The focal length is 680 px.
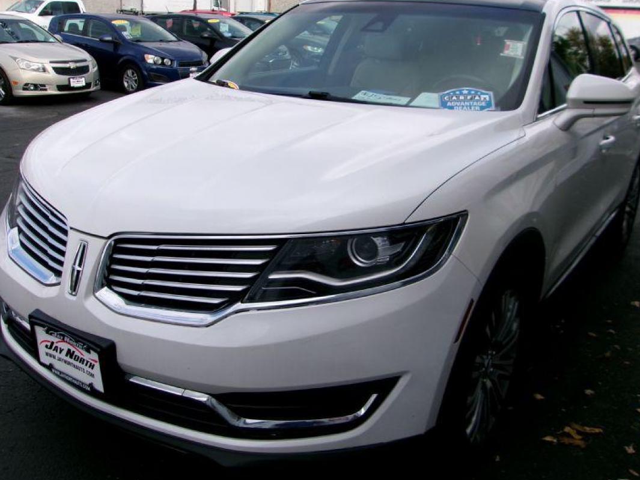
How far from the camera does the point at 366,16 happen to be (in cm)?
368

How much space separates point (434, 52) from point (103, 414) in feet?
7.42

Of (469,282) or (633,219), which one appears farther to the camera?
(633,219)

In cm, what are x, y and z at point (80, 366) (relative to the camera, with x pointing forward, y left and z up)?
(219, 78, -41)

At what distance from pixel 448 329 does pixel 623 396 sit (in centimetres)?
165

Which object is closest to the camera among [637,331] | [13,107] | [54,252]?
[54,252]

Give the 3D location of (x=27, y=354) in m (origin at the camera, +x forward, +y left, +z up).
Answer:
(2.48, 1.08, -0.42)

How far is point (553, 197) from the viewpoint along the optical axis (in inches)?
115

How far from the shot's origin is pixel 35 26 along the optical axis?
41.6ft

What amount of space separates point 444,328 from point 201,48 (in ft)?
50.5

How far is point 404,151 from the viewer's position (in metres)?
2.37

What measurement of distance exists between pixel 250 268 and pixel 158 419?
1.89 ft

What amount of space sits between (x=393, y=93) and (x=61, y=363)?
1.89 metres

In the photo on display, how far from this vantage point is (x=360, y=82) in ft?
10.9

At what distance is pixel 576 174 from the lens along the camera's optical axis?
3.26 metres

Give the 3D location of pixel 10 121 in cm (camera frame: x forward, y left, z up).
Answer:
(1020, 472, 181)

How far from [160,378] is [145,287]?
0.28m

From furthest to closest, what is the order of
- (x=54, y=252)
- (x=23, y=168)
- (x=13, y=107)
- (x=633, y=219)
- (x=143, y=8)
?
(x=143, y=8) > (x=13, y=107) > (x=633, y=219) > (x=23, y=168) > (x=54, y=252)

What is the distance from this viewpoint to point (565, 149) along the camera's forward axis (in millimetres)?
3088

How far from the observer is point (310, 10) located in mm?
3984

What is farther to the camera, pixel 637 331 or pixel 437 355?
pixel 637 331

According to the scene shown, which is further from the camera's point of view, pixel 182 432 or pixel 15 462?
pixel 15 462

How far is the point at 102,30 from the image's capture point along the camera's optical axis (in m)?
13.8
